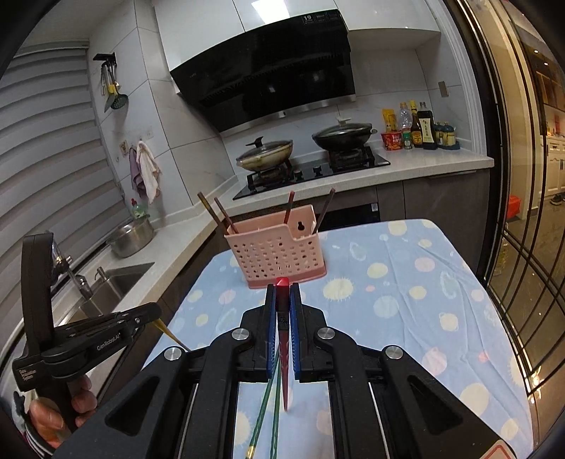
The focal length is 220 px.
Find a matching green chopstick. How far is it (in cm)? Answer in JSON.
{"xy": [263, 402], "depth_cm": 25.0}
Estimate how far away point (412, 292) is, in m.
0.345
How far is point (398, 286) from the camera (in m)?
0.370
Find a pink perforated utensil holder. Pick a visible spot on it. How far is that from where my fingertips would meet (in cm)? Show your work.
Where the fingertips would meet: at (285, 297), depth ≈ 12.9 cm
Pink perforated utensil holder: at (269, 249), depth ≈ 43.9 cm
Ahead = object depth - fingertip depth = 43.9 - 12.9 = 31.0 cm
Right of the fingertips ≈ -2.9 cm
Down from the fingertips ≈ -1.2 cm
Distance = √(ahead² + right² + down²) = √(31.0² + (-2.9)² + (-1.2)²) = 31.2 cm
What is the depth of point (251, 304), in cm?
45.3
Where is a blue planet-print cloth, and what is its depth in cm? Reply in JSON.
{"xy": [397, 282], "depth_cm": 37.9}
